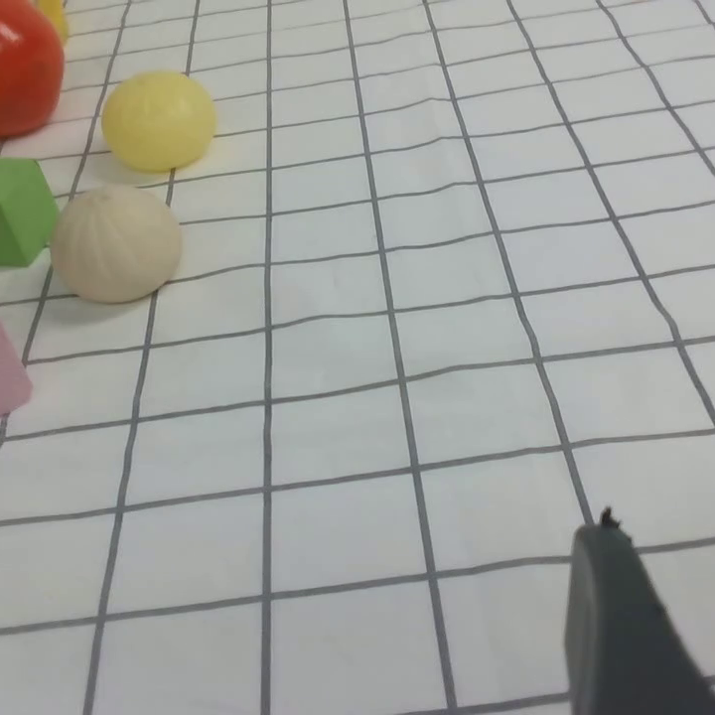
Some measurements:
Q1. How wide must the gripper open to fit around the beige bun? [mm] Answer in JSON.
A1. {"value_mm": 52}

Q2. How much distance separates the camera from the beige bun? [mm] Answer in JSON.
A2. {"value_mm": 351}

